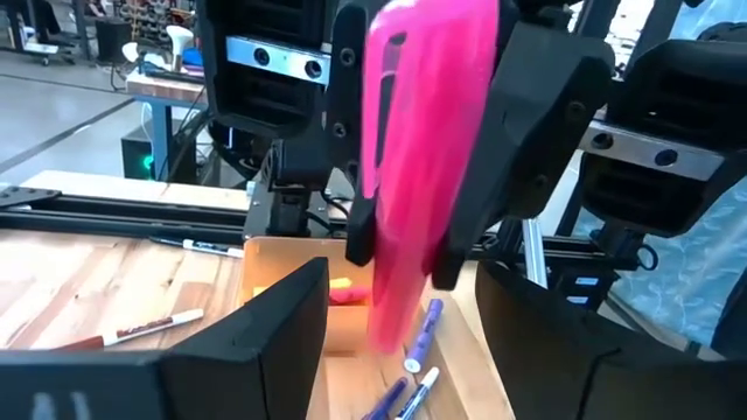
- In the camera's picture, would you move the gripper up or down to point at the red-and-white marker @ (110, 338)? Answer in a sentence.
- For the fingers to point right at the red-and-white marker @ (110, 338), the wrist-cam view says move down.
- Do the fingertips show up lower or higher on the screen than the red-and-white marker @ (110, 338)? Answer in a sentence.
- In the shot, the fingertips appear higher than the red-and-white marker @ (110, 338).
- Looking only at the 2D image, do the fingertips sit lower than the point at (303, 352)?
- No.
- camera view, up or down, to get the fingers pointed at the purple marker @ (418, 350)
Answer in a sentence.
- In this camera frame, the fingers aim at the purple marker @ (418, 350) once they move down.
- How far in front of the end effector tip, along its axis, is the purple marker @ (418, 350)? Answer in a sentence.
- The fingertips would come level with the purple marker @ (418, 350) after a forward move of 24.0 cm.
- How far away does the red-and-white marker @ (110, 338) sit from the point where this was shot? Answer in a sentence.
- From where the picture was taken, the red-and-white marker @ (110, 338) is about 36.0 cm away.
